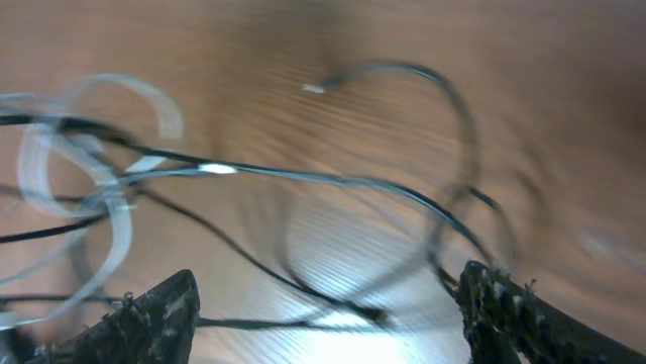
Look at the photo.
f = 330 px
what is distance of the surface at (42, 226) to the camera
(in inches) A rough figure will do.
around 21 inches
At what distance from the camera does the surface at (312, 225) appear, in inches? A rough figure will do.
around 12 inches
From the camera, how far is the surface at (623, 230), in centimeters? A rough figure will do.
around 21 centimeters
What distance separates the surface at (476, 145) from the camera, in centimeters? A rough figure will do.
around 25 centimeters
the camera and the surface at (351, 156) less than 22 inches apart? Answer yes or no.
yes
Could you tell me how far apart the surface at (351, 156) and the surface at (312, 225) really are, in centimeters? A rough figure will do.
around 7 centimeters
